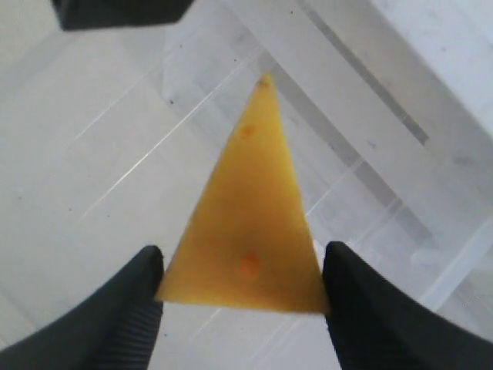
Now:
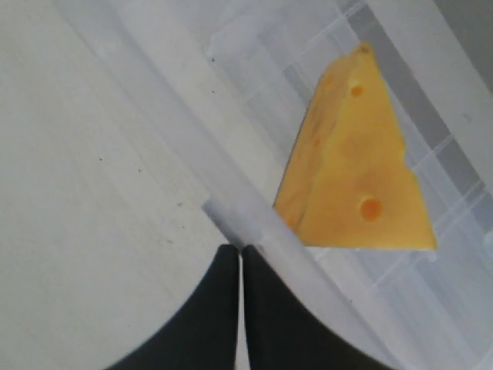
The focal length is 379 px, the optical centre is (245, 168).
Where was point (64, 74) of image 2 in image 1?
[35, 136]
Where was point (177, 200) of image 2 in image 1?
[151, 240]
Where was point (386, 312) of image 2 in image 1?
hidden
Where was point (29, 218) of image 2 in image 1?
[14, 273]
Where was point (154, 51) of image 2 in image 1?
[117, 102]
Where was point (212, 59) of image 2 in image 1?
[171, 101]
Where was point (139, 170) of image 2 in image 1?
[113, 216]
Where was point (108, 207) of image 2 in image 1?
[85, 254]
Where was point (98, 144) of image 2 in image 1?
[72, 196]
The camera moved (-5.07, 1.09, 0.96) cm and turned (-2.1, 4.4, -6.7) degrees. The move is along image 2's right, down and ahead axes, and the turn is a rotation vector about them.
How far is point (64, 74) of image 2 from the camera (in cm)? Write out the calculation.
Same point in image 1: (35, 136)
Lens distortion: small
With the camera's turn undone = (35, 136) rotated by (2.1, -4.4, 6.7) degrees = (0, 93)
Disparity in x = 0 − 64 = -64 px
Pixels from centre = 0 − 245 = -245 px
Depth = (focal length × move right − pixels from centre × move ahead) / disparity = (379 × (-5.07) − (-245) × 0.96) / (-64) = (-1921.53 − (-235.2)) / (-64) = -1686.33 / (-64) = 26.3 cm
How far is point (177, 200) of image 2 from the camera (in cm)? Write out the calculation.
Same point in image 1: (151, 240)
Lens distortion: small
With the camera's turn undone = (151, 240) rotated by (2.1, -4.4, 6.7) degrees = (113, 214)
Disparity in x = 113 − 177 = -64 px
Pixels from centre = 113 − 245 = -132 px
Depth = (focal length × move right − pixels from centre × move ahead) / disparity = (379 × (-5.07) − (-132) × 0.96) / (-64) = (-1921.53 − (-126.72)) / (-64) = -1794.81 / (-64) = 28.0 cm
